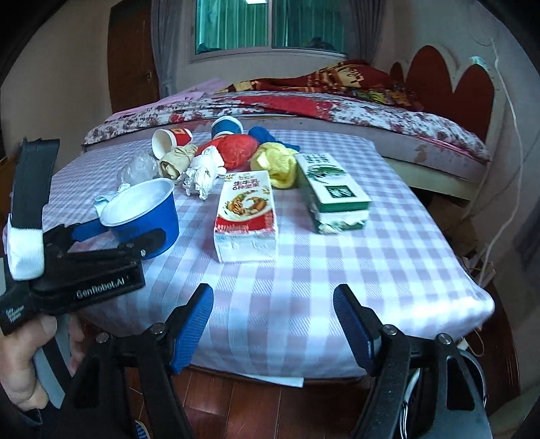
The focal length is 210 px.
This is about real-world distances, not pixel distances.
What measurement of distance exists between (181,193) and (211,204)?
0.066 metres

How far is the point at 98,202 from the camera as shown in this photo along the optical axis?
7.97 inches

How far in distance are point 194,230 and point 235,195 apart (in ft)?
0.195

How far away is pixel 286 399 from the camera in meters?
0.391

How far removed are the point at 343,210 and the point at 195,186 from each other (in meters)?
0.186

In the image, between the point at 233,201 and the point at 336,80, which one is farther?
the point at 336,80

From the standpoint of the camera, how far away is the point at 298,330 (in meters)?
0.134

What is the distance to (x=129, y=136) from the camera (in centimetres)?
61.0

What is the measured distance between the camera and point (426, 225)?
20.5 cm

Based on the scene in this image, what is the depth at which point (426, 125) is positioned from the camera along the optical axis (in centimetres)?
52.0

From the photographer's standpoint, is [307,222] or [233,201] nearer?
[233,201]

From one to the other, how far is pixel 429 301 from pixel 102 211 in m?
0.314

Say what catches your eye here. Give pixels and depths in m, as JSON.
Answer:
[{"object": "bowl", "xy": [141, 216], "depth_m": 0.144}, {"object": "red-white carton", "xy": [246, 209], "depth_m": 0.177}, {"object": "green carton", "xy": [331, 188], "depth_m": 0.195}, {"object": "bed", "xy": [303, 108], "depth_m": 0.553}]

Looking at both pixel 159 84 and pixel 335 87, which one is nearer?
pixel 335 87

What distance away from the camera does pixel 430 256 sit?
16.7 cm

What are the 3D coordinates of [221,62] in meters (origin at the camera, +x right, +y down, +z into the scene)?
(-0.485, -1.650, 1.473)

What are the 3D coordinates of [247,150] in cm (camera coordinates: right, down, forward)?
(-3.8, -13.1, 31.0)

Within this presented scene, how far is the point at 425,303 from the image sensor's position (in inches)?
5.16
